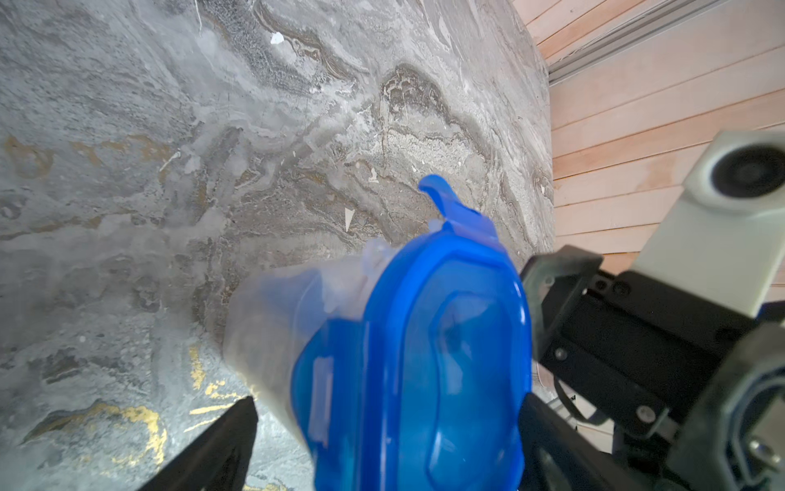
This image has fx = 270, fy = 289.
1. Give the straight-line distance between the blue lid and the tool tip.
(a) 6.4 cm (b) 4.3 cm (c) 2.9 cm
c
